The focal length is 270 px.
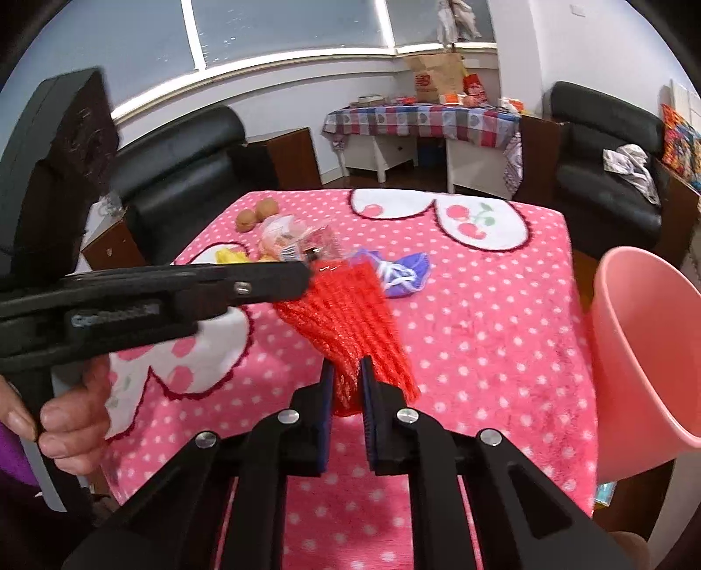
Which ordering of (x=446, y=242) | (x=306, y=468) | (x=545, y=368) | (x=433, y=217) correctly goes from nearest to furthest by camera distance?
(x=306, y=468) < (x=545, y=368) < (x=446, y=242) < (x=433, y=217)

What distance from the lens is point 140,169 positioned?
0.863 meters

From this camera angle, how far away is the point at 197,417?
0.167 m

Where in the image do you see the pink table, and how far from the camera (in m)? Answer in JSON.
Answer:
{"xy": [504, 333], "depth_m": 0.177}

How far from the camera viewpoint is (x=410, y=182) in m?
1.626

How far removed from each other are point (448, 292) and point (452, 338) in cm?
5.0

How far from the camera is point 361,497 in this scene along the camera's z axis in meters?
0.117

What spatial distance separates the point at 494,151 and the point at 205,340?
1354mm

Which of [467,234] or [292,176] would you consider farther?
[292,176]

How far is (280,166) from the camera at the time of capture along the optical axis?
85.3cm

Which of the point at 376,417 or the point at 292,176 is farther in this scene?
the point at 292,176

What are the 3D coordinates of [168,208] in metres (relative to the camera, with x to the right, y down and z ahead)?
(-0.819, -0.405, 0.985)

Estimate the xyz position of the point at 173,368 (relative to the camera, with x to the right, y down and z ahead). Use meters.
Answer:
(-0.162, 0.066, 0.206)

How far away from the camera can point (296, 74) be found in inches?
49.22

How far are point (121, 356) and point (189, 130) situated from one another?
126.1 centimetres

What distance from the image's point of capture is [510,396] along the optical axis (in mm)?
142

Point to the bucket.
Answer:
[635,351]

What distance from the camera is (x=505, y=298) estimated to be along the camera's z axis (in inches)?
7.89

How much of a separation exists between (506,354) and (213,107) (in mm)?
1580
